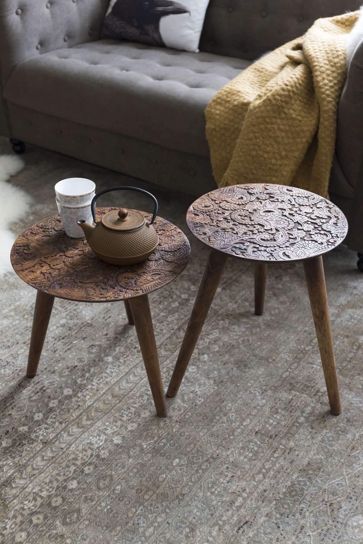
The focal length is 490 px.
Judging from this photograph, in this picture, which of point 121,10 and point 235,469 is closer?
point 235,469

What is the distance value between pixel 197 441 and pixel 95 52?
1675mm

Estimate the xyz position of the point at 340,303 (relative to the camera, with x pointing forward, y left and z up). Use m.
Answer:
(1.41, -0.46, -0.09)

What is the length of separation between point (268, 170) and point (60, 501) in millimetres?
1045

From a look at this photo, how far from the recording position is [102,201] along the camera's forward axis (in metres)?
1.89

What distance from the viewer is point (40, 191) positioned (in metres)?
1.94

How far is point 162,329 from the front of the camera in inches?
51.8

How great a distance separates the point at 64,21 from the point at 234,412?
6.02ft

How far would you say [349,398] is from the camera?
3.68 feet

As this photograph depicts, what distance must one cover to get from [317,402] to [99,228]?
632 mm

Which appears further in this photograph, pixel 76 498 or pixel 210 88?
pixel 210 88

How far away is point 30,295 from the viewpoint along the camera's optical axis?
4.70 ft

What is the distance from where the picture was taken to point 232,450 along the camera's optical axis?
101 centimetres

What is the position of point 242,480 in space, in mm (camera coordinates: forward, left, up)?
(949, -119, -407)

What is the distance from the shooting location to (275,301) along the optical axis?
1425mm

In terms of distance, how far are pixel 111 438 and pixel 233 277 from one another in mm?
671

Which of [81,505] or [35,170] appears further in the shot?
[35,170]

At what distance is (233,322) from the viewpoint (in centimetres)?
135

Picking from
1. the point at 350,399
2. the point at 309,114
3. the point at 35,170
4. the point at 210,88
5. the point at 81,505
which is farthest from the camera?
the point at 35,170

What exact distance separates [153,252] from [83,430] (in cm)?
41

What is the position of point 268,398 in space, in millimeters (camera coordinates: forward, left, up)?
(1124, -200, -291)

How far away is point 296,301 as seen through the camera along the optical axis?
142 centimetres

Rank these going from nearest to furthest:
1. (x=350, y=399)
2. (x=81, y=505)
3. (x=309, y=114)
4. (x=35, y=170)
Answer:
(x=81, y=505) < (x=350, y=399) < (x=309, y=114) < (x=35, y=170)
